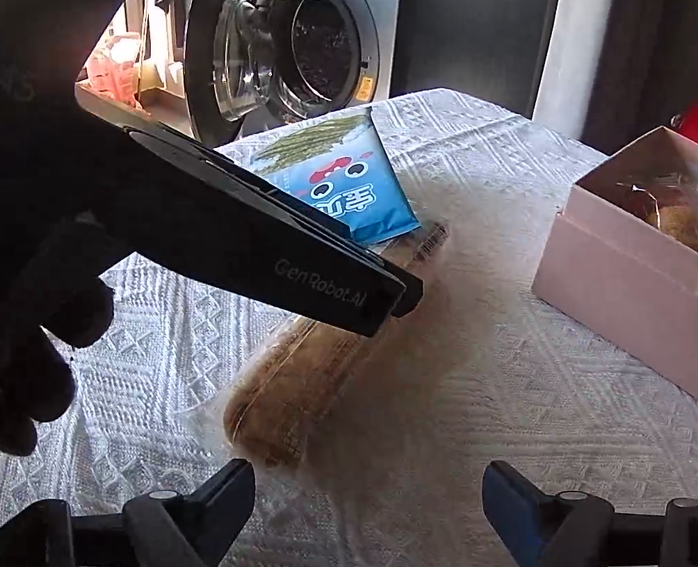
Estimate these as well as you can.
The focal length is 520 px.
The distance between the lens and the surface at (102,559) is 3.0 inches.
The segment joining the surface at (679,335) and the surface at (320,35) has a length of 48.4 inches.
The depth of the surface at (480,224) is 12.6 inches.
